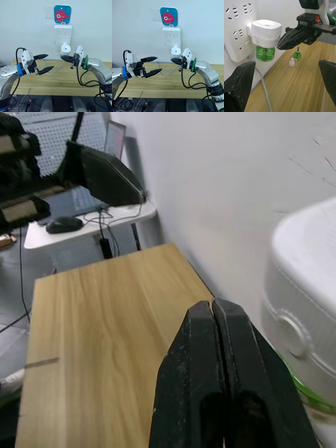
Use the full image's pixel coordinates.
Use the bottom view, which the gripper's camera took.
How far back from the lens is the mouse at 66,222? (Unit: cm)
Looks like 86.7 cm.
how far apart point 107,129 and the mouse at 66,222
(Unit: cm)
About 39.1 cm, straight-line.
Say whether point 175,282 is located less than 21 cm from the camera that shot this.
no
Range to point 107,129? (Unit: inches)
It's about 38.8 in away.
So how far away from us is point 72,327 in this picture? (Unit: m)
Roughly 0.457 m.
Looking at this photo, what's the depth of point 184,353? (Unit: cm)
Its depth is about 6.8 cm.
